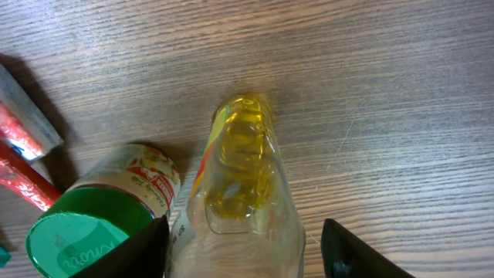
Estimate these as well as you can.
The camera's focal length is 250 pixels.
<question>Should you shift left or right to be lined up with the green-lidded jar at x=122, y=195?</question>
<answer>left</answer>
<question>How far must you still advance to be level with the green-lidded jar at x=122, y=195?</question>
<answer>4.4 centimeters</answer>
